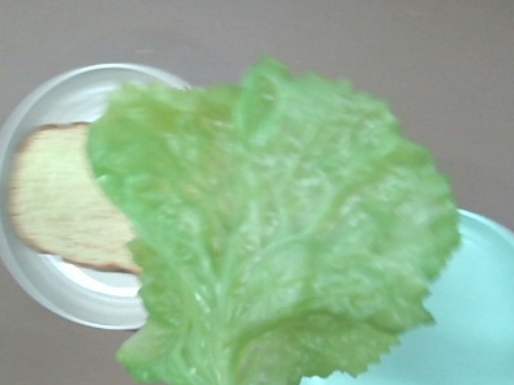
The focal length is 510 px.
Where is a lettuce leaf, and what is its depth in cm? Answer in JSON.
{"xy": [297, 228], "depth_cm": 14.0}
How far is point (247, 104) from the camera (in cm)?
15.1
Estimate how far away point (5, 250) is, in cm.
38.9
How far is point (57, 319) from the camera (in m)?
0.417
